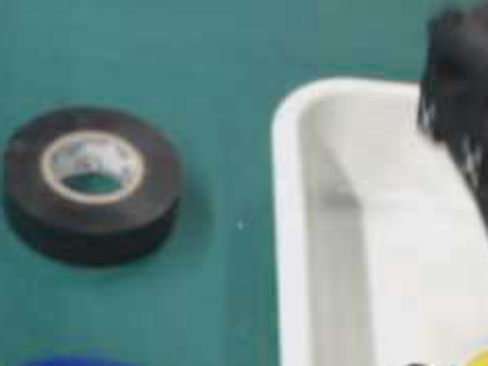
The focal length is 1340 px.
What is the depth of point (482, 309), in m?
0.486
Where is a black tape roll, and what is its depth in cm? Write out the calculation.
Location: (65, 151)
Endpoints: (3, 186), (180, 186)
Size in the image = 180 − 3 = 177 px
Actual size ≈ 6.3 cm
Distance from the camera = focal length × actual size / size in the image = 1340 × 6.3 / 177 = 47.7 cm
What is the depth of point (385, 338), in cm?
47.0
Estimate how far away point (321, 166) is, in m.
0.498
